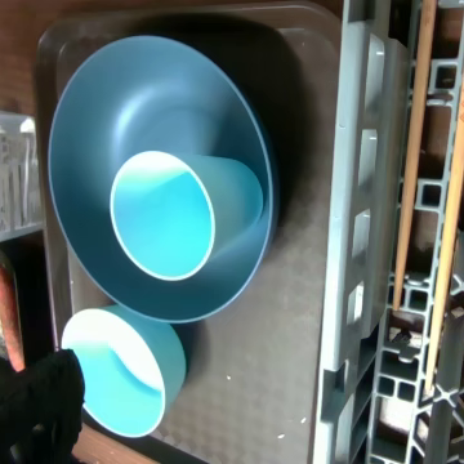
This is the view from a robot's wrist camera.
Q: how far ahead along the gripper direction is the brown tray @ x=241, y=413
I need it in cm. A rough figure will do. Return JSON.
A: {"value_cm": 20}
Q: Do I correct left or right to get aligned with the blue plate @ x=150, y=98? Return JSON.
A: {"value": "left"}
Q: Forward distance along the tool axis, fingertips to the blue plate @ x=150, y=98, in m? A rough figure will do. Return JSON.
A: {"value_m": 0.27}
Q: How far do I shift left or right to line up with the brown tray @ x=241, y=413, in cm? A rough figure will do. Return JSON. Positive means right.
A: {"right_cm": -3}
